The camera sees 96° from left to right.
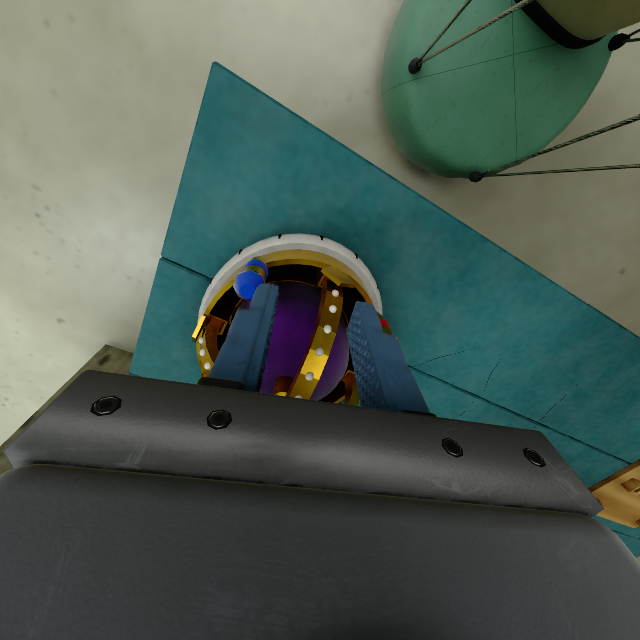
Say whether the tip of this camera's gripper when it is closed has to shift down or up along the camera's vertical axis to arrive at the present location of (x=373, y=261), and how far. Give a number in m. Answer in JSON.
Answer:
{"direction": "up", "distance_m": 0.052}

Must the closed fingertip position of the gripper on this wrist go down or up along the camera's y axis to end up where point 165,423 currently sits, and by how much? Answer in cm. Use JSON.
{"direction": "down", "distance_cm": 2.5}

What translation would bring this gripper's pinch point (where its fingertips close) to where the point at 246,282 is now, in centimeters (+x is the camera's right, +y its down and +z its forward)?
(-4.6, -2.0, 4.0)

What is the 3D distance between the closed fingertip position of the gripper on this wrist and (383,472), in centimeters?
10.5

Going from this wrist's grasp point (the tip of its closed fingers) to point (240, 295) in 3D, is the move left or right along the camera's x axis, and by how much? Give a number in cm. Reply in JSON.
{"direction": "left", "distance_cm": 5.2}

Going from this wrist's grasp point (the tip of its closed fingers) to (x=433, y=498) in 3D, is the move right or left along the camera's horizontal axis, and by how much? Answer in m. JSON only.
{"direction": "right", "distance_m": 0.025}

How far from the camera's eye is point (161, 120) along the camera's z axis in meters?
0.883

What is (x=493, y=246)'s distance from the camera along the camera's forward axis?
27.7cm

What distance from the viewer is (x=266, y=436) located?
0.056 metres

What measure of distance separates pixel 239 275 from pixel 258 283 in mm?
14

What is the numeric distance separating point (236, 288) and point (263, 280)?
0.019 m

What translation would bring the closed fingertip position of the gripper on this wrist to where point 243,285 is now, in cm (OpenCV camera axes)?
(-4.9, -1.8, 4.1)

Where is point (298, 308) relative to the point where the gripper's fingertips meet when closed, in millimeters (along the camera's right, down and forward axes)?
(-15, -4, 89)

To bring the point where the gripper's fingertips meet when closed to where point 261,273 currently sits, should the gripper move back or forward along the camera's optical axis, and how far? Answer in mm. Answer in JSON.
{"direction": "forward", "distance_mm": 57}

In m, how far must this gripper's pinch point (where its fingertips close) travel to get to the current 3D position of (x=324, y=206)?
0.138

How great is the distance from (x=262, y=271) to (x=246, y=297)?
0.027 meters

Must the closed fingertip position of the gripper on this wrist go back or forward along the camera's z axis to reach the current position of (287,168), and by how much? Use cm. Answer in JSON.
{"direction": "forward", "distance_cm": 8.4}

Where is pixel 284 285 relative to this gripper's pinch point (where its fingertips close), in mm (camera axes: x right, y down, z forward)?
(-31, -27, 120)

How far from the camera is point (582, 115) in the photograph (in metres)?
0.911

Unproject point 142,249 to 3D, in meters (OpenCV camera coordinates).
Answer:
(-0.671, -0.267, 1.085)
